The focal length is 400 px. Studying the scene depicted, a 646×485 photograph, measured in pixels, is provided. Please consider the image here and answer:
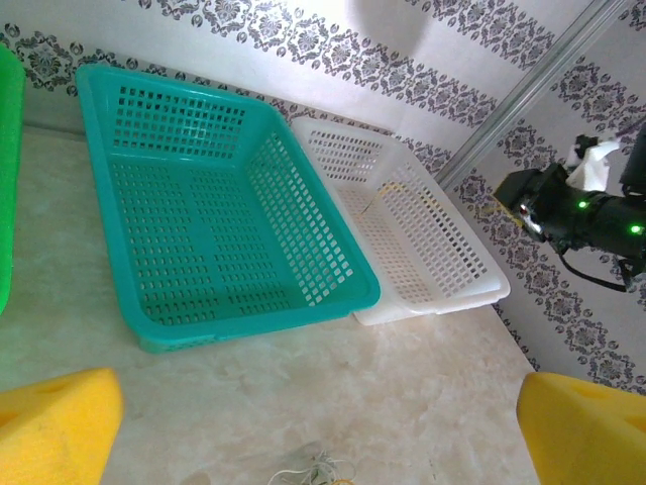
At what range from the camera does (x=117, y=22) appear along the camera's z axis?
452 mm

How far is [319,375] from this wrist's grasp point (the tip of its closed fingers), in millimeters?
375

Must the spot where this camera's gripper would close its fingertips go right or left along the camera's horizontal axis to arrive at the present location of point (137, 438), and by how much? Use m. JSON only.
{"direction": "left", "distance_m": 0.149}

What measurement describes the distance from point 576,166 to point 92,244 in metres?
0.540

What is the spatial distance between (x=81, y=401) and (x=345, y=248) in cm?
39.2

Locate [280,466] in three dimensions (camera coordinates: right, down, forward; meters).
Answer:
(-0.034, 0.204, 0.366)

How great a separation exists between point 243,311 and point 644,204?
413 millimetres

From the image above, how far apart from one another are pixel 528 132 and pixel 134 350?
0.775 m

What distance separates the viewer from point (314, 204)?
0.503m

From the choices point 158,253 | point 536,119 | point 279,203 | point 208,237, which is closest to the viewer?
point 158,253

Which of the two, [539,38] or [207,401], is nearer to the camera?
[207,401]

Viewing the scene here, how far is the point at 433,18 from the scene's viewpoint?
1.932 feet

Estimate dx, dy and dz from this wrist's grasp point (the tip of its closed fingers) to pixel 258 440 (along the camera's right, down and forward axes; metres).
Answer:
(-0.055, 0.149, 0.279)

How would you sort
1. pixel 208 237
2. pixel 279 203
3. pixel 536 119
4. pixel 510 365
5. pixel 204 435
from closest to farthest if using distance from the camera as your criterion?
pixel 204 435
pixel 208 237
pixel 279 203
pixel 510 365
pixel 536 119

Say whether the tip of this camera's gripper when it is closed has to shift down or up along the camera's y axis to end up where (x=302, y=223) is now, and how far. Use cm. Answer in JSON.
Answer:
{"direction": "up", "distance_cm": 6.3}

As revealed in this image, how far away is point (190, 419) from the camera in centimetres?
35.4

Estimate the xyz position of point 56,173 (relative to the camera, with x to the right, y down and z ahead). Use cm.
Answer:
(-29.9, -8.3, 45.1)

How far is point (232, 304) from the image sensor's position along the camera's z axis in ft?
1.477

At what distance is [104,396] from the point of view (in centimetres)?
8.9

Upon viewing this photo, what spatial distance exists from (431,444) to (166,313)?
1.110 ft

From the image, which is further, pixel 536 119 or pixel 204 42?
pixel 536 119

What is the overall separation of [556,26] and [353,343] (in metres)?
0.642

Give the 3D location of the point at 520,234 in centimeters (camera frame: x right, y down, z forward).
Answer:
(40.0, -2.1, 77.4)

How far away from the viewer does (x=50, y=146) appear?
1.549 ft

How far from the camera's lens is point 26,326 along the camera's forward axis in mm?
337

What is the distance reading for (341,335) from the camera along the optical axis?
506mm

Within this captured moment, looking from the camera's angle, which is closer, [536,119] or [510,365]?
[510,365]
